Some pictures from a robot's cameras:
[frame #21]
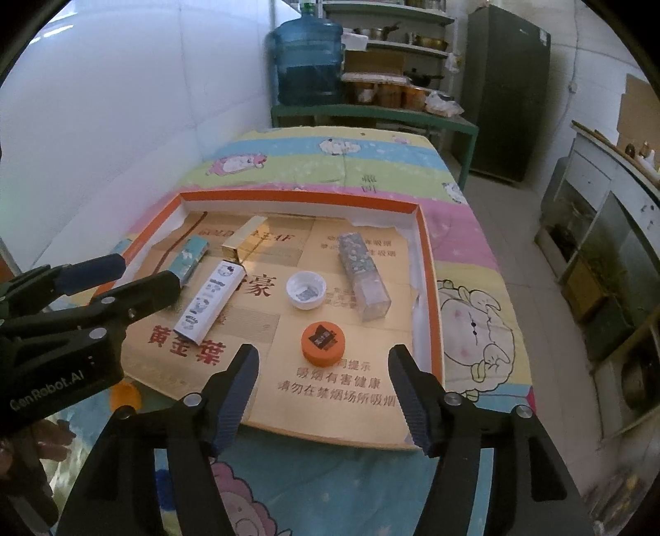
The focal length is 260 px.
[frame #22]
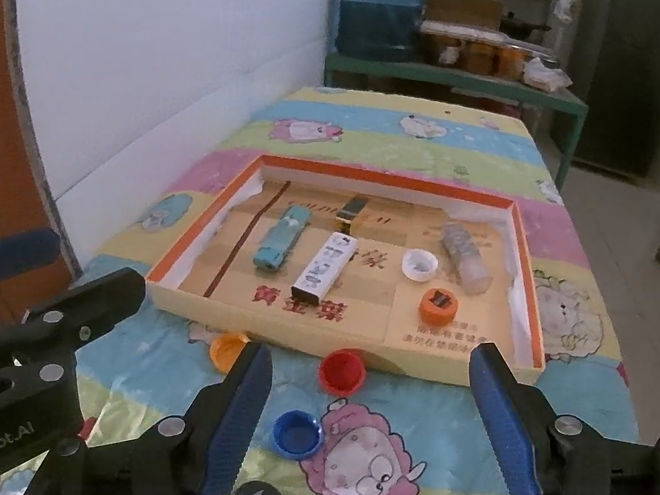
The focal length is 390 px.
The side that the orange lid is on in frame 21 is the left.
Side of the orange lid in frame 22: right.
